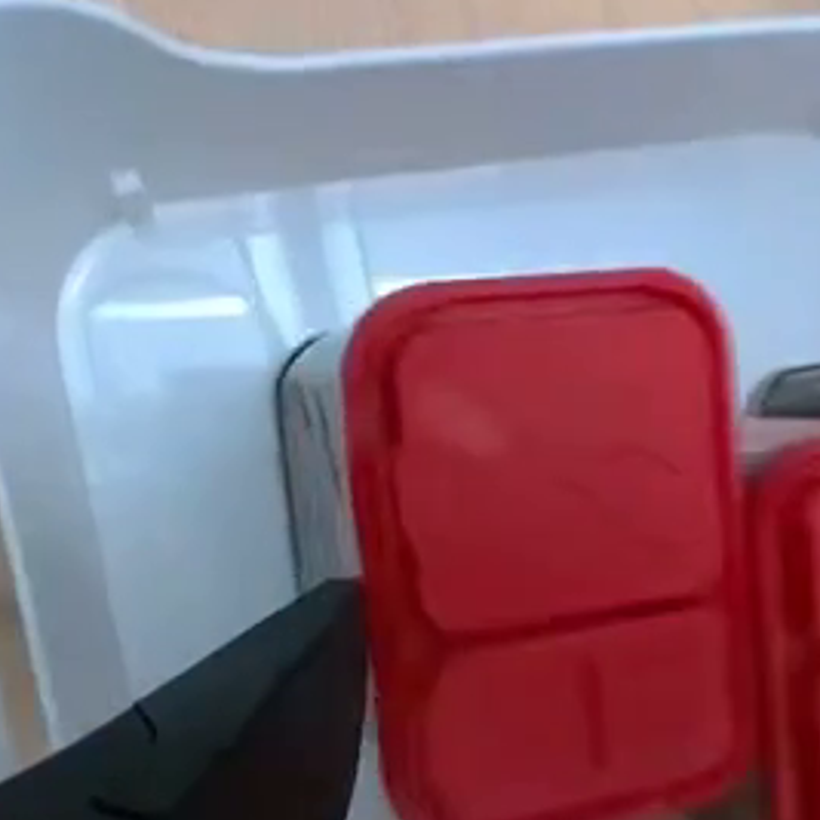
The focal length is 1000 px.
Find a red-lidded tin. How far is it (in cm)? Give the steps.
Pixel: (548, 551)
Opposite edges: (363, 578), (745, 544)
Size in pixels = √((745 − 363)² + (578 − 544)²) = 384 px
Physical size ≈ 4.5 cm
Depth = focal length × physical size ÷ size in pixels = 1000 × 4.5 ÷ 384 = 11.7 cm
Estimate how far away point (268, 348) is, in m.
0.185
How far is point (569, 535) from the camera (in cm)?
10.9
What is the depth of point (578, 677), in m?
0.110
